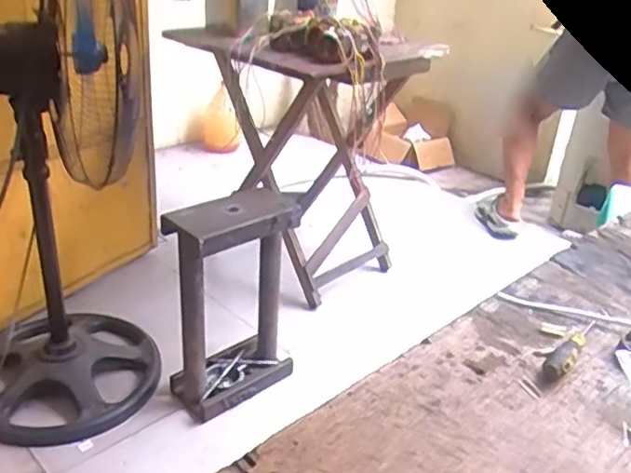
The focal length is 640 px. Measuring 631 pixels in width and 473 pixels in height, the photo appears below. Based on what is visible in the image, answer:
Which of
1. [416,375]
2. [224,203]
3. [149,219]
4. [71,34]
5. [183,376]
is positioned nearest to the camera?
[416,375]

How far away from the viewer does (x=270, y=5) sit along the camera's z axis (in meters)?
1.603

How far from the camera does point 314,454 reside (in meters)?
0.477

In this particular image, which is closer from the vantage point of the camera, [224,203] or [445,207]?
[224,203]

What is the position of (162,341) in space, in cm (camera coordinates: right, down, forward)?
(-37.7, 25.8, 158.3)

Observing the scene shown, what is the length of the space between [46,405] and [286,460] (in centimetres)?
111.0

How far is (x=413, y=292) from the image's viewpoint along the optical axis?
1962mm

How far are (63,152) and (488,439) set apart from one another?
1.096m

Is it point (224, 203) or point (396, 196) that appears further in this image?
point (396, 196)

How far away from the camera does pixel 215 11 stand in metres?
1.616

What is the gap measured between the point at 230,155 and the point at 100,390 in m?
1.313

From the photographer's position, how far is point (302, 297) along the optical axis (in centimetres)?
179.8

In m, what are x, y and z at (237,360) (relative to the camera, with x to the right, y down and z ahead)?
(-0.181, 0.290, 1.499)

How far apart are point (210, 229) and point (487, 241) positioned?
1.233m

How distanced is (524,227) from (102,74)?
5.219 feet

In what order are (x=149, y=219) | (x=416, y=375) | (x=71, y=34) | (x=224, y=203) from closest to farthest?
(x=416, y=375), (x=71, y=34), (x=224, y=203), (x=149, y=219)

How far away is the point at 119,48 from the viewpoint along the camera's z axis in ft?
3.587

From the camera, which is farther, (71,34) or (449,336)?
(71,34)

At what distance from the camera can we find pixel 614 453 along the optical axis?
1.623ft

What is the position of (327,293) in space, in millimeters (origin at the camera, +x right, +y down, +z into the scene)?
(34, 165, 1853)

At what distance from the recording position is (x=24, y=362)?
1461 millimetres

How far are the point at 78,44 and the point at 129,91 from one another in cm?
12.6

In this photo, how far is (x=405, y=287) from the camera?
196.5 cm
